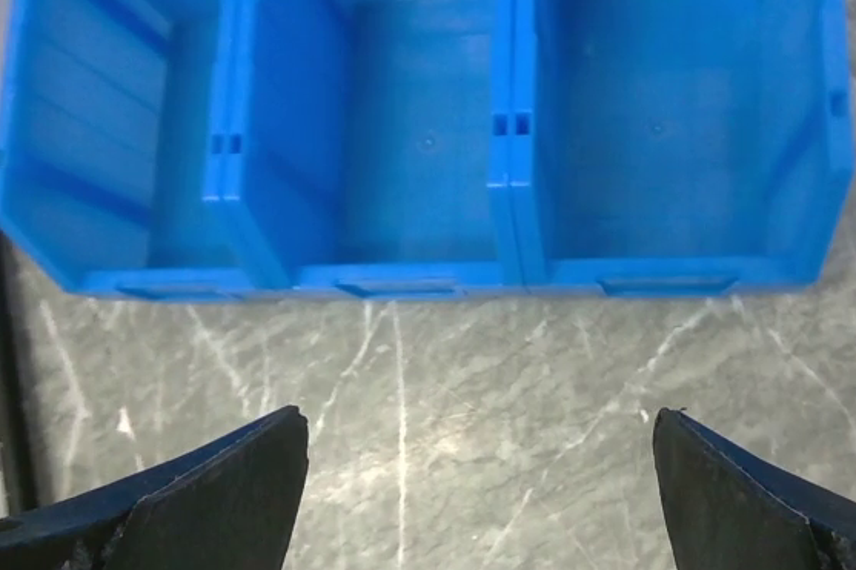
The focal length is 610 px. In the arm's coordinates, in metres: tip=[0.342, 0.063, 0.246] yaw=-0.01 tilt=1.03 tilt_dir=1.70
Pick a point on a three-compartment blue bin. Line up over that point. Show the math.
Three-compartment blue bin: pixel (214, 139)
Spot straight below the gripper: (576, 428)
Offset right in the image: about -0.177 m
Offset up in the image: about 0.149 m
Image right, in the arm's axes = (cos(yaw), sin(yaw)) = (cos(-0.01), sin(-0.01)) = (1.000, -0.010)
Image up, in the arm's axes = (-sin(yaw), cos(yaw)) = (0.010, 1.000)
Move = offset right * image right + offset up * image up = -0.177 * (1.000, -0.010) + 0.149 * (0.010, 1.000) = (-0.176, 0.151) m
Goal = tip + move = (0.342, 0.063) + (-0.176, 0.151) = (0.166, 0.214) m
Length of the move = sqrt((-0.176)^2 + 0.151^2) = 0.232 m
Lined up already (within 0.02 m)? 0.232 >= 0.02, so no
